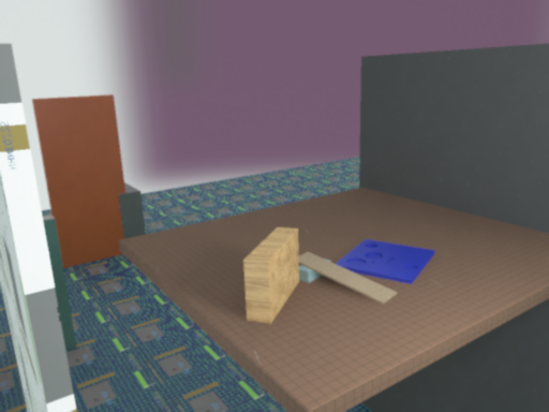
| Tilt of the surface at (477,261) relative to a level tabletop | 0 deg |
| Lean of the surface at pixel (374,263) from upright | 87 deg |
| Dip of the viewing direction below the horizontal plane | 16 deg |
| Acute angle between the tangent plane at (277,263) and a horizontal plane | 90 deg |
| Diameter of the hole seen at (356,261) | 4.0 centimetres |
